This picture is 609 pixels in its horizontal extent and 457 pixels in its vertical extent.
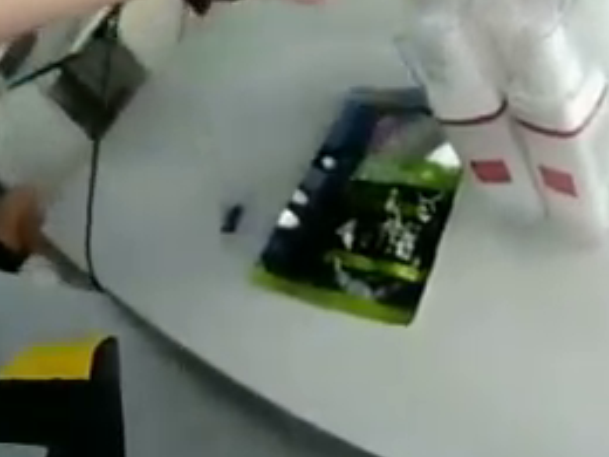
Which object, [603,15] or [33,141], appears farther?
[33,141]

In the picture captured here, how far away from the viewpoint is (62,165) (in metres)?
1.81

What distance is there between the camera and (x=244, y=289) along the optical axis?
31.3 cm

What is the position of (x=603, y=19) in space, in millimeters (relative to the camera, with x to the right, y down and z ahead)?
(96, -65, 129)

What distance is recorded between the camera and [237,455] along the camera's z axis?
0.25 meters

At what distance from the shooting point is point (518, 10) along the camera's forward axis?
126mm

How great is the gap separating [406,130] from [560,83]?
0.572 feet

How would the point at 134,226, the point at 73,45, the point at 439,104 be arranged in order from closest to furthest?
the point at 439,104 < the point at 134,226 < the point at 73,45

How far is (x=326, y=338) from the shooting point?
0.843ft

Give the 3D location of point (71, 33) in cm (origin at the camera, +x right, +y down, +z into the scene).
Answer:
(-33.3, -24.4, 59.6)

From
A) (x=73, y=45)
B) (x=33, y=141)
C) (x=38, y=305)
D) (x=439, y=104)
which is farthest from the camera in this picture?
(x=33, y=141)

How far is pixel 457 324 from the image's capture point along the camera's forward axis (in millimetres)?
217

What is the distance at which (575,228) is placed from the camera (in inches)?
7.35

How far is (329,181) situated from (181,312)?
0.451ft

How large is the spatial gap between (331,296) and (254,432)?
0.286ft

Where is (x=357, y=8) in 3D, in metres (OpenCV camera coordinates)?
(0.047, -0.210, 0.441)

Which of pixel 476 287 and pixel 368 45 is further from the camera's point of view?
pixel 368 45

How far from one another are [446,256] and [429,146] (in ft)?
0.25

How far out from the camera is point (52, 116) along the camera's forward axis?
1.78 meters

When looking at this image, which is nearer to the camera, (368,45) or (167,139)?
(368,45)

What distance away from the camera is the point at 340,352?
247 millimetres

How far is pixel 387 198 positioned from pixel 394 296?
63 millimetres
